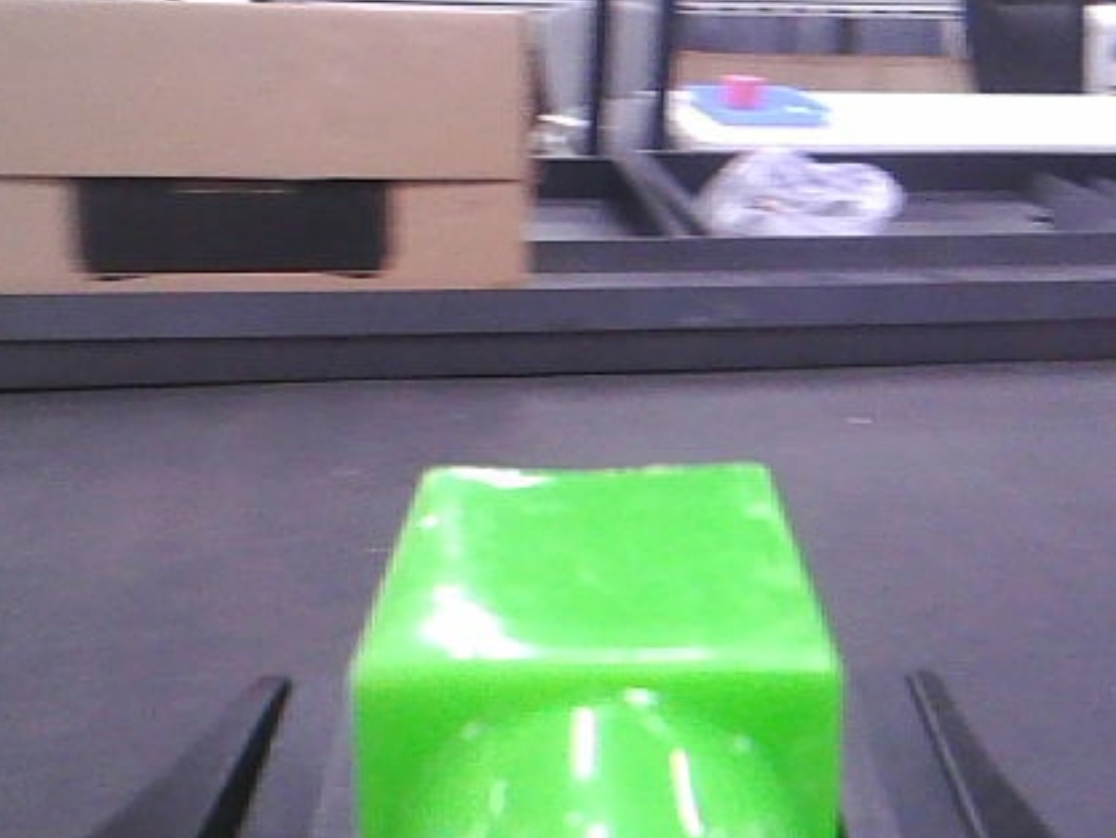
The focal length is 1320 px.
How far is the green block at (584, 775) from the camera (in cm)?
9.3
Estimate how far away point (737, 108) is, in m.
2.439
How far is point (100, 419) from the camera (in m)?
0.969
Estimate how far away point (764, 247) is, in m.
1.308
